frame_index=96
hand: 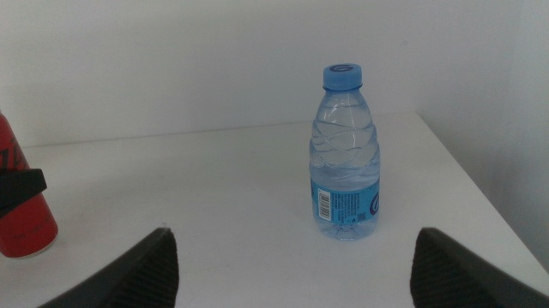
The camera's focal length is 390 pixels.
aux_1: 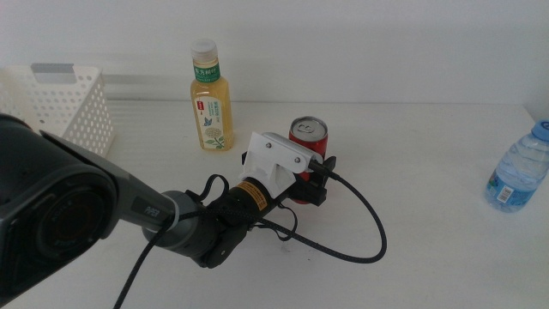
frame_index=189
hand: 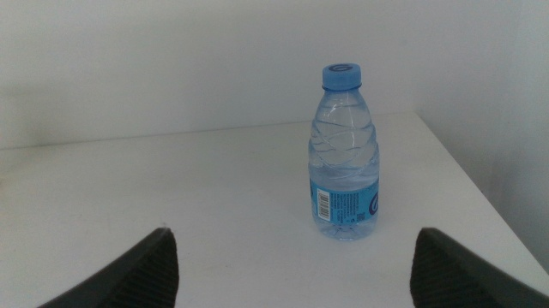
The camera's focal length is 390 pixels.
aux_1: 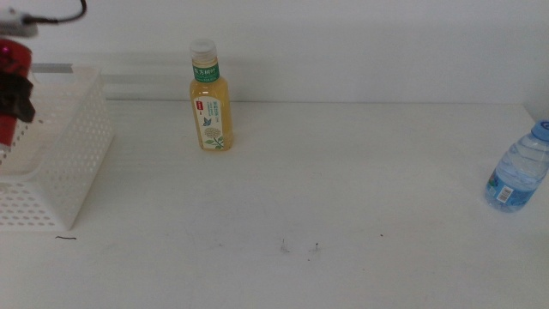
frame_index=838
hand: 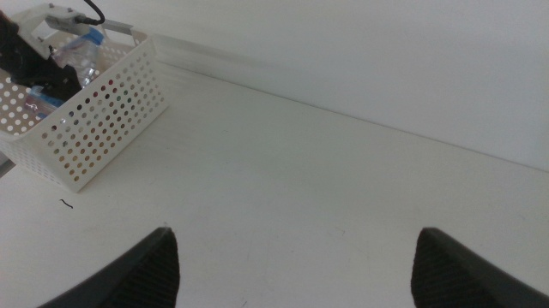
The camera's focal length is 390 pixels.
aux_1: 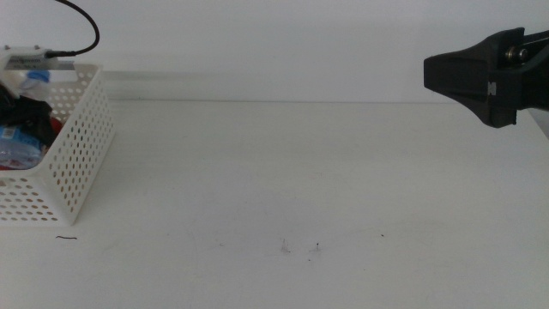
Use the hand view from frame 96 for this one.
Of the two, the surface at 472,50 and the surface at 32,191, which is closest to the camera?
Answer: The surface at 32,191
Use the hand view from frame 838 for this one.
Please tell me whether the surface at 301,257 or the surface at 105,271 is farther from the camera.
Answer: The surface at 301,257
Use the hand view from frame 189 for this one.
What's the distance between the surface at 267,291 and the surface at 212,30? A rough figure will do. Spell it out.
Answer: Forty centimetres
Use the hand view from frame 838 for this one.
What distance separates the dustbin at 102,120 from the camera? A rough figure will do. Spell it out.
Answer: Fifty-nine centimetres
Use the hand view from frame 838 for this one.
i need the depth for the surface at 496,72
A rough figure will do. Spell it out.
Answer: Fifty centimetres
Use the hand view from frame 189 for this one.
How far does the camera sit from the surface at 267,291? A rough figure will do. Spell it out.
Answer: Thirty-three centimetres
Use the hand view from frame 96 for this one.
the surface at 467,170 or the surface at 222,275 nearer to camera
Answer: The surface at 222,275
